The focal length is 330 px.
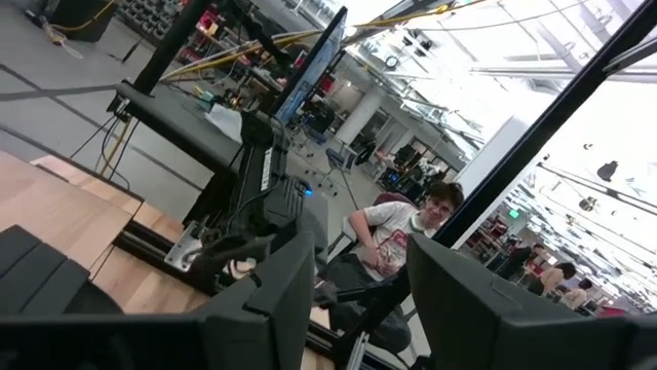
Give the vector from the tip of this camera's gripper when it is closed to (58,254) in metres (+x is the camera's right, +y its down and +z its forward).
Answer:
(-0.269, 0.043, 0.201)

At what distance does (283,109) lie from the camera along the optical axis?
0.945m

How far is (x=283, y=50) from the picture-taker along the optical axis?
1.149 metres

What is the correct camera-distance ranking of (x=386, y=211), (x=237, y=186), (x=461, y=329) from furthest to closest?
(x=386, y=211) → (x=237, y=186) → (x=461, y=329)

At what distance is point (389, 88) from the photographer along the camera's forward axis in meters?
4.864

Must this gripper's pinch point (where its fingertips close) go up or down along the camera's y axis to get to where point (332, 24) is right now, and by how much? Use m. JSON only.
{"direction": "up", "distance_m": 0.436}

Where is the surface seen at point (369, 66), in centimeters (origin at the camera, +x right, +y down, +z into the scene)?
(54.8, -177.8, 484.5)

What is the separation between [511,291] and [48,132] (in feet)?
9.402

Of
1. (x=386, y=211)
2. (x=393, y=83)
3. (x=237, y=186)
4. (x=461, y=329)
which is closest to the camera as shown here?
(x=461, y=329)

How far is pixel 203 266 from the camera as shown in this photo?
26.95 inches

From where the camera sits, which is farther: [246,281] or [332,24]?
[332,24]

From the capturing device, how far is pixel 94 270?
0.558 metres

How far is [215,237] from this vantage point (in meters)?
0.653

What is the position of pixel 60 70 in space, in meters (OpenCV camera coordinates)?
(-2.391, -1.037, 2.896)

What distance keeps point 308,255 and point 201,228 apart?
79.7cm

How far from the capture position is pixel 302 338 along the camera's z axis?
0.085 metres

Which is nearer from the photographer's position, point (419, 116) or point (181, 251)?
point (181, 251)

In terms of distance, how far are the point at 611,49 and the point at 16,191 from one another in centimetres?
94.7

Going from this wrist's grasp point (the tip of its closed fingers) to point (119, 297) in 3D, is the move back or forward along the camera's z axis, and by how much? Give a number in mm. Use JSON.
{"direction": "forward", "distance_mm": 442}

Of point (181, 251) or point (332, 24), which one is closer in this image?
point (181, 251)

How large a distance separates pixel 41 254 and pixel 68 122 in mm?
2710

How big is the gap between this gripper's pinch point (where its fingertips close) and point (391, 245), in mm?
1821

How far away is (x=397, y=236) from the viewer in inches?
74.69

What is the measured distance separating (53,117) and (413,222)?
2562mm

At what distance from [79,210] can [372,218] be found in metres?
1.586

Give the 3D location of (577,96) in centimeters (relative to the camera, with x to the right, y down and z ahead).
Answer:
(45.7, -17.1, 61.0)

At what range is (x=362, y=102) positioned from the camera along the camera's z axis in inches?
193.80
